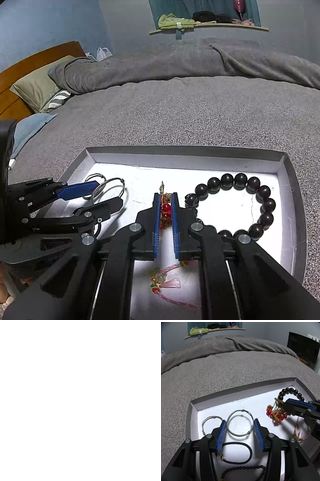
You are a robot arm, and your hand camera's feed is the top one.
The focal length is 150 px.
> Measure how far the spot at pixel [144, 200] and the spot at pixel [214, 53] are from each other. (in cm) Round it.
58 centimeters
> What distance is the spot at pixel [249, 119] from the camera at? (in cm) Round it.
24 centimeters
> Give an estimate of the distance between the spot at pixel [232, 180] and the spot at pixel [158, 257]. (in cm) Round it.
11 centimeters
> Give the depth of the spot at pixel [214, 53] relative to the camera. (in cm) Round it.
45 centimeters
